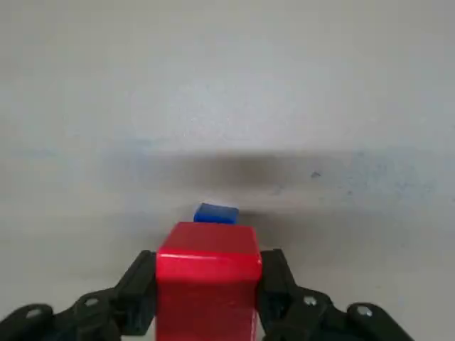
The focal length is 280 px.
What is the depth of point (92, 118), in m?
0.23
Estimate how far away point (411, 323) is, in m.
0.24
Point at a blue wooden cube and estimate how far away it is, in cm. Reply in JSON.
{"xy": [215, 214], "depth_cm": 21.0}
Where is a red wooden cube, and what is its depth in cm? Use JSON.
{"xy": [208, 280], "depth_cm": 12.0}
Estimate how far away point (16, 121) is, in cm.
22.9
